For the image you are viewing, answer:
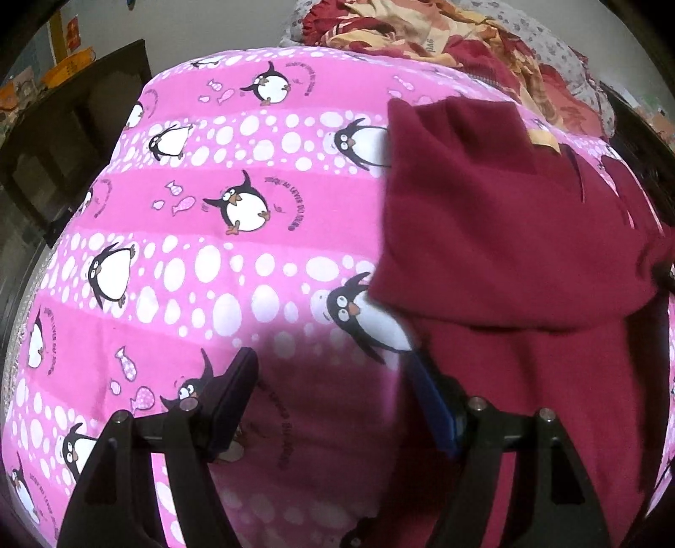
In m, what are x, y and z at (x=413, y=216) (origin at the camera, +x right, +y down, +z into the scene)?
(0.045, -0.037, 0.139)

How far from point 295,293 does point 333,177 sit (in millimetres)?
97

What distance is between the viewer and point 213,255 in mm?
151

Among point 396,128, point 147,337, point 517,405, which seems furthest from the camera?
point 396,128

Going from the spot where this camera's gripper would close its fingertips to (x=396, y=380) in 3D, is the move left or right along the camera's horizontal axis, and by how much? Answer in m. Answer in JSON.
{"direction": "right", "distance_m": 0.032}

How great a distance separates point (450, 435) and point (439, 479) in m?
0.06

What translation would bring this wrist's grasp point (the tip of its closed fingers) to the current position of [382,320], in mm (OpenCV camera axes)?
(27, -14, 7)

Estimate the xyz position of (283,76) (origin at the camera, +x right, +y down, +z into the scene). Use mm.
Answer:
(-48, -198, 186)

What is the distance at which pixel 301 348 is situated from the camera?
0.13 meters

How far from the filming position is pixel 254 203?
171 millimetres

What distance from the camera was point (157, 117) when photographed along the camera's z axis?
19.5cm

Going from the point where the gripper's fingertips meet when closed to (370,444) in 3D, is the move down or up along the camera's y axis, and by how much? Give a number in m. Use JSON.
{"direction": "down", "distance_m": 0.044}

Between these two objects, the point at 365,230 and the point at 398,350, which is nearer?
the point at 398,350

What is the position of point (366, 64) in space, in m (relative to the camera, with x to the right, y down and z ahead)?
(0.032, -0.211, 0.184)

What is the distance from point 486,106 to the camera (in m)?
0.14

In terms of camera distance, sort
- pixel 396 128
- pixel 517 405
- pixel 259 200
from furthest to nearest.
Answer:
1. pixel 259 200
2. pixel 396 128
3. pixel 517 405

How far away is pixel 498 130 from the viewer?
144 mm

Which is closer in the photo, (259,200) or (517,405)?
(517,405)

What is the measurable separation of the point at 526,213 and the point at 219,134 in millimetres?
250

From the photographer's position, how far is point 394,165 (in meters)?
0.15

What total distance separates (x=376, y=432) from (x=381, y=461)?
0.02 m

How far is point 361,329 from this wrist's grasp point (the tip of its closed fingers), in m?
0.02

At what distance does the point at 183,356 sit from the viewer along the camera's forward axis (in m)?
0.12

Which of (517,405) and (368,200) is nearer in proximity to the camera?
(517,405)

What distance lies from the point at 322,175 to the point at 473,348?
6.21 inches

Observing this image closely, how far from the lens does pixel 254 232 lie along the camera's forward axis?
16.1cm

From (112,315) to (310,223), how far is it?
152 millimetres
